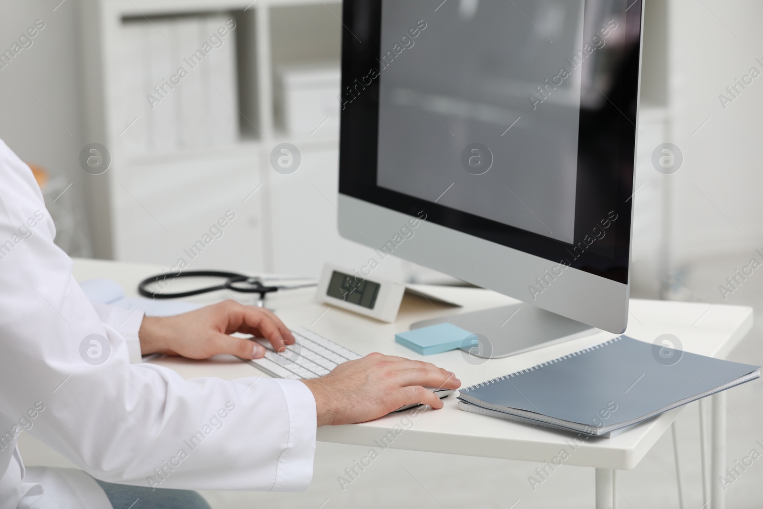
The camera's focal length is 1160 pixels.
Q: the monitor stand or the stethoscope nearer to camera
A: monitor stand
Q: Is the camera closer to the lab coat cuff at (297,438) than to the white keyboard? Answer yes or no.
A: Yes.
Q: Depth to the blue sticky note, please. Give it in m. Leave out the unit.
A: 1.49
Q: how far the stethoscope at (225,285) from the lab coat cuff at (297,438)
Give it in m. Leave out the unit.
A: 0.54
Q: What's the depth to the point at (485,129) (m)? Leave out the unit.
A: 1.48
